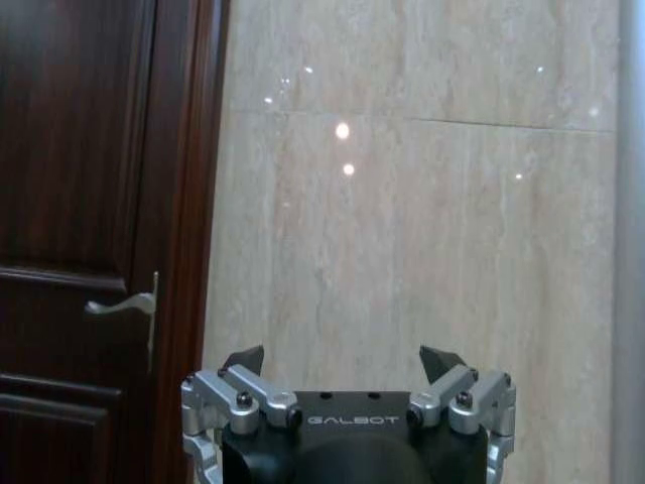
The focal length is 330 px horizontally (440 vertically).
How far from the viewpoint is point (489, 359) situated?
0.39 m

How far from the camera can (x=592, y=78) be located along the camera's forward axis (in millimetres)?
397

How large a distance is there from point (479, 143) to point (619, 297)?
204mm

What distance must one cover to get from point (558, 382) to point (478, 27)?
1.109 ft

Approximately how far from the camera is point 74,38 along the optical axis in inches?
23.07

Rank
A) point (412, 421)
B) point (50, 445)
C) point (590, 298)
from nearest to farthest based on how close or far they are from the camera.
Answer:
point (412, 421) → point (590, 298) → point (50, 445)

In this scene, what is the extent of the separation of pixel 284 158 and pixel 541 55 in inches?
13.22

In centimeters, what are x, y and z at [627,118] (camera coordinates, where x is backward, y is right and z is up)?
(-38.0, 35.1, 11.1)

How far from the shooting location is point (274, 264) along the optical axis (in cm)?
42.2

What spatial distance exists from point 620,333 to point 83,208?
2.574 feet

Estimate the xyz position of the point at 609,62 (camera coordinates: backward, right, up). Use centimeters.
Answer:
(-39.6, 34.3, 16.7)

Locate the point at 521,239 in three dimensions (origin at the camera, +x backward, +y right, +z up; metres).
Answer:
(-0.392, 0.235, 0.006)

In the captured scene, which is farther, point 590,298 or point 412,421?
point 590,298

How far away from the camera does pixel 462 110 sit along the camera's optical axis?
411 millimetres

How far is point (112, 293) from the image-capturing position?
54.1cm

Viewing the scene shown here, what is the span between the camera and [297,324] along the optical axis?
1.356ft

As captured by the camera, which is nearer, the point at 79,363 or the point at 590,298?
the point at 590,298

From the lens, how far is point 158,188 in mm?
548

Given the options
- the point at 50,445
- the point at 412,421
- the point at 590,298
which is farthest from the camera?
the point at 50,445

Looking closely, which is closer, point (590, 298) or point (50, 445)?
point (590, 298)

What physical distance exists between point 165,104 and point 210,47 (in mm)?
173

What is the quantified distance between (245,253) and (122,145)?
0.31 m

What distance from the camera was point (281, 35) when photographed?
1.455 ft
